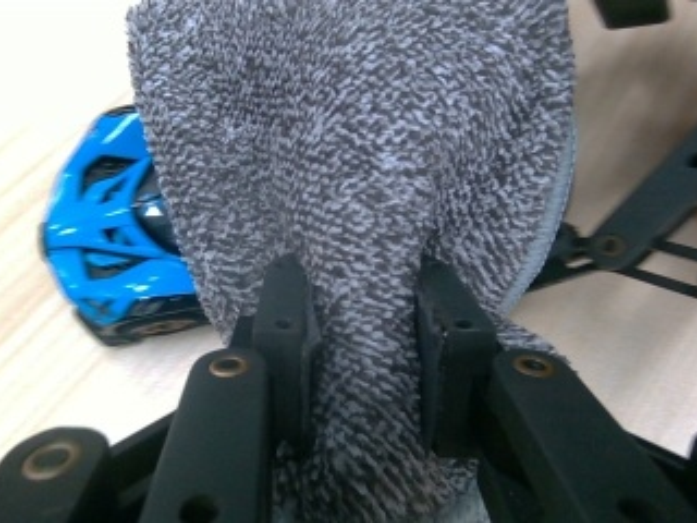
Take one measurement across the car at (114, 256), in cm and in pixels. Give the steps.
Physical size ≈ 6.1 cm
Opposite edges: (78, 144), (140, 337)
Apparent size = sqrt((140 - 78)^2 + (337 - 144)^2) = 203 px
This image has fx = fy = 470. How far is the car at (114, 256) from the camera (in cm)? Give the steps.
Depth = focal length * physical size / apparent size = 470 * 6.1 / 203 = 14.1 cm
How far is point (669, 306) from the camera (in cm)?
14.8
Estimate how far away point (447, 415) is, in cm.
7.1
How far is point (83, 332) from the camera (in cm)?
14.6
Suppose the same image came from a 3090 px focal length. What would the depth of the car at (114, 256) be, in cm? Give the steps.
Depth = focal length * physical size / apparent size = 3090 * 6.1 / 203 = 92.9 cm
